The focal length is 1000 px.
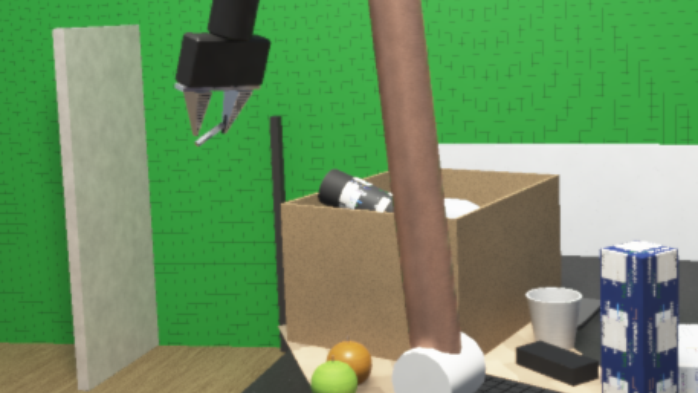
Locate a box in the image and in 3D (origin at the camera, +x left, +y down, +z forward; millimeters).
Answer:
[556,363], at (-281, 225, 1396)

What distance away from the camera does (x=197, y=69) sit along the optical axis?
1.142 metres

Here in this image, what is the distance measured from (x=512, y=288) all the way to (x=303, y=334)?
13.10 inches

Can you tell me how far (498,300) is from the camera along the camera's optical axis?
60.63 inches

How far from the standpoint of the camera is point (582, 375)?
1.383 metres

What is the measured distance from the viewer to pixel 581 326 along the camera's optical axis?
1.610 m

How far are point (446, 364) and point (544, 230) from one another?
68.9 cm

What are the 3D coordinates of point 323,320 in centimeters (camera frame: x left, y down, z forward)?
(4.1, 18.9, 155.3)

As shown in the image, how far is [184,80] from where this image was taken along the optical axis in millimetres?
1147

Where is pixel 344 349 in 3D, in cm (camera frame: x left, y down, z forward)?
(0.7, 20.7, 138.1)

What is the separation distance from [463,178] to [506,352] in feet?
1.328

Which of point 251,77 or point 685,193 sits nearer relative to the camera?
point 251,77

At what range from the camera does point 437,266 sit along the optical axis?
104.8cm

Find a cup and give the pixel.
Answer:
(555,315)

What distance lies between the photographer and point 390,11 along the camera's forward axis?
1.014 m

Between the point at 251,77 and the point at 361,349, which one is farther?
the point at 361,349

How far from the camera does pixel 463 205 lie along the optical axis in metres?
1.680

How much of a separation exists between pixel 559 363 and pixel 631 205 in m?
0.727
